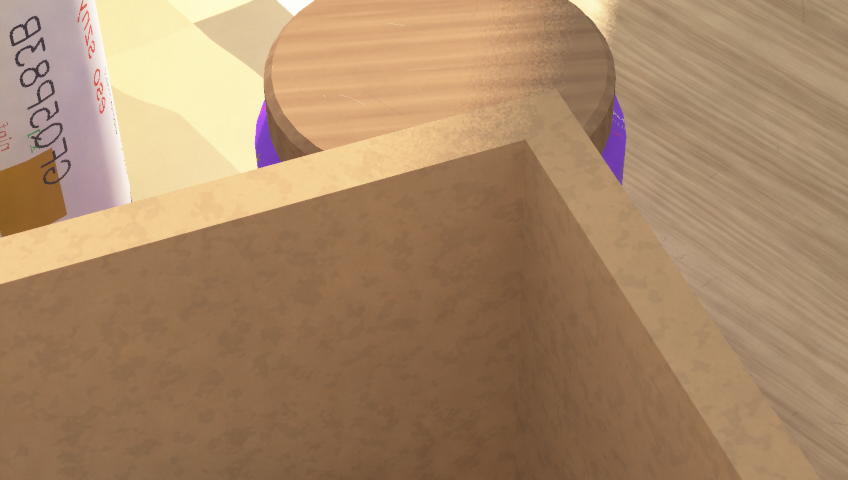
Okay, point (11, 16) versus point (772, 350): which one's closer to the camera? point (11, 16)
Okay, point (128, 159) versus point (473, 233): which one's closer to the camera? point (473, 233)
Okay, point (360, 10) versus point (19, 265): which one's closer to the camera? point (19, 265)
